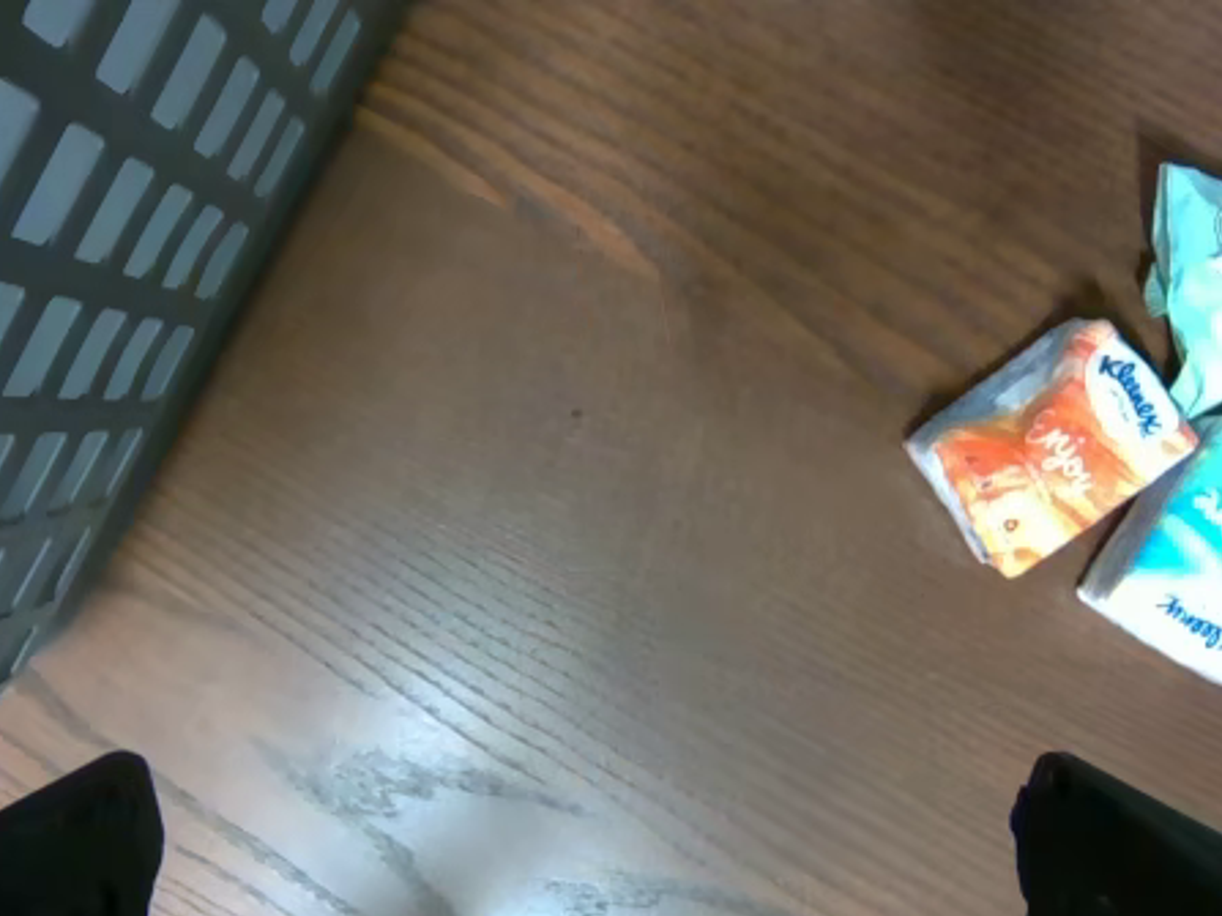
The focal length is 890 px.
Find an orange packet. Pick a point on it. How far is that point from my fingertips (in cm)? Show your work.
Where the fingertips would meet: pixel (568, 809), depth ~ 9.5 cm
Orange packet: pixel (1067, 433), depth ~ 27.1 cm
Ahead = object depth - fingertip depth = 27.1 - 9.5 = 17.6 cm
Right of the fingertips ~ 15.2 cm
Down from the fingertips ~ -5.3 cm
Distance = sqrt(ahead**2 + right**2 + down**2) = sqrt(17.6**2 + 15.2**2 + (-5.3)**2) = 23.9 cm
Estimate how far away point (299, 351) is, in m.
0.320
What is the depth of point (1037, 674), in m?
0.307
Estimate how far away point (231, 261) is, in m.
0.276
